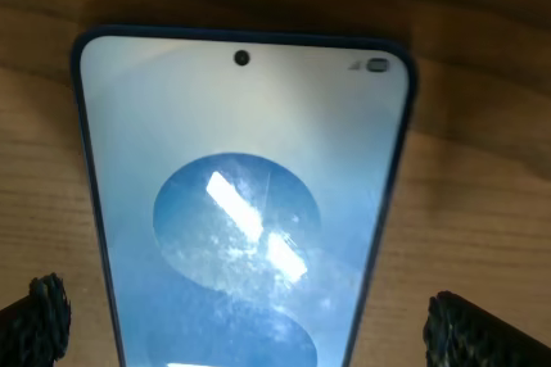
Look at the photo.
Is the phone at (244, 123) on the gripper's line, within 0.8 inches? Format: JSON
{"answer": false}
